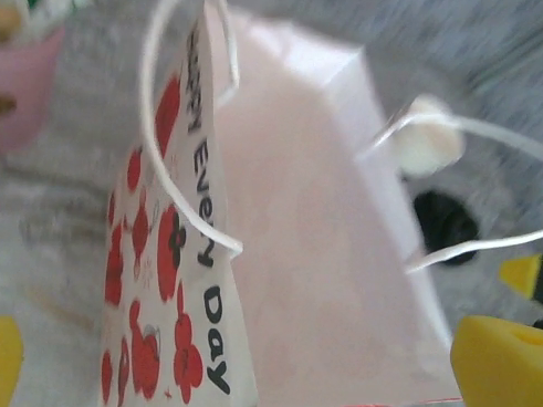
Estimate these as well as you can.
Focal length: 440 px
Prompt: What distance along the pointing axis separates the jaws from the open red bag located at [168, 243] in metres? Use a full sentence.
Response: Depth-wise, along the approach, the open red bag located at [168, 243] lies in front of the fingers by 0.139 meters.

Prompt: Estimate how far the open red bag located at [168, 243] sits to the left or right of the gripper tips. Report lengths in metres. Use a full sentence.
Response: Measured sideways from the fingers, the position of the open red bag located at [168, 243] is 0.038 meters left.

